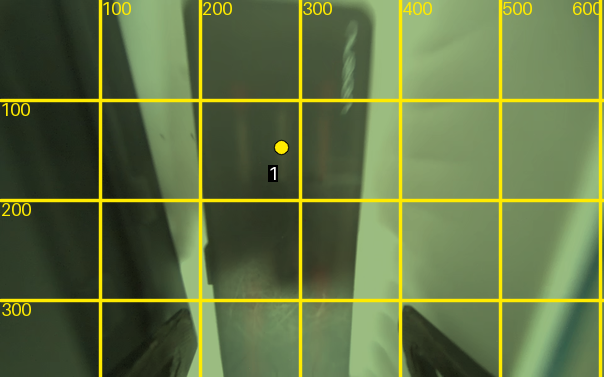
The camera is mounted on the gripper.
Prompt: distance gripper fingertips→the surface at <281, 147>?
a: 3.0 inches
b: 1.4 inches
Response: a: 3.0 inches

